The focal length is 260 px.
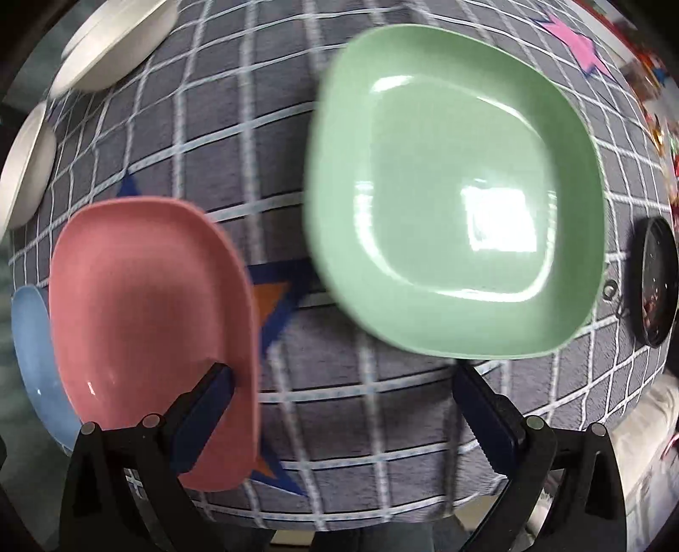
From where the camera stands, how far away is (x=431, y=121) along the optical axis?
0.102 meters

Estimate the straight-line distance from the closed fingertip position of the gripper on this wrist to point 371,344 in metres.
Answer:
0.030

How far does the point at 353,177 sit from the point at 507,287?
88mm

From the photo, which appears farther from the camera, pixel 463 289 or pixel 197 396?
pixel 463 289

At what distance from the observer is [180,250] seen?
101 mm

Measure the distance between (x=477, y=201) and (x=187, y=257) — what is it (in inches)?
5.30

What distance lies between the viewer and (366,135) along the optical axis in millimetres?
101

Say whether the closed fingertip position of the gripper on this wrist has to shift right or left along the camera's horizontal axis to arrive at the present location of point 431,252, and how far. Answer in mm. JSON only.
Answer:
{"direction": "right", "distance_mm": 38}

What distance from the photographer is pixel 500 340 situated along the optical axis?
101 mm

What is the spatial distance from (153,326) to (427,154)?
153 millimetres

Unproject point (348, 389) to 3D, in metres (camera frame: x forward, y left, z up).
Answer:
(0.105, -0.004, -0.044)

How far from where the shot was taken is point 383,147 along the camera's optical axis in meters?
0.102

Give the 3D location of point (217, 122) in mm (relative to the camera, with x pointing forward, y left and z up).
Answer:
(98, 60, 81)

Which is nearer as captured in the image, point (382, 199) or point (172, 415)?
point (172, 415)

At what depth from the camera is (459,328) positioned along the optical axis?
0.334ft

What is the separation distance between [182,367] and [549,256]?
0.197 m

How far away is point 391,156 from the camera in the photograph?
0.102m

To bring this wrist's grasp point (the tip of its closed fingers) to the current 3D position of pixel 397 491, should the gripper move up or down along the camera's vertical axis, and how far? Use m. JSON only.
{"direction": "down", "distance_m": 0.077}

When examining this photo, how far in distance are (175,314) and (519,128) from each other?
20.9 centimetres

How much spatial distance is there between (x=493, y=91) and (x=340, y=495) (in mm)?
244

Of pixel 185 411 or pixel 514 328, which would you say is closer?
pixel 185 411

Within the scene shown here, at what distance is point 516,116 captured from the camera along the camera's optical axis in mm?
102

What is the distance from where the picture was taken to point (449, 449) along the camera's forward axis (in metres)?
0.107

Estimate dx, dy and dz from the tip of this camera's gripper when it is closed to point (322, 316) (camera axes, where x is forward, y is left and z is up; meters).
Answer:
(-0.025, 0.008, 0.025)

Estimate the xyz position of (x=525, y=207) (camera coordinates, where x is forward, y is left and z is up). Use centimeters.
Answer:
(10.6, -9.7, 4.1)
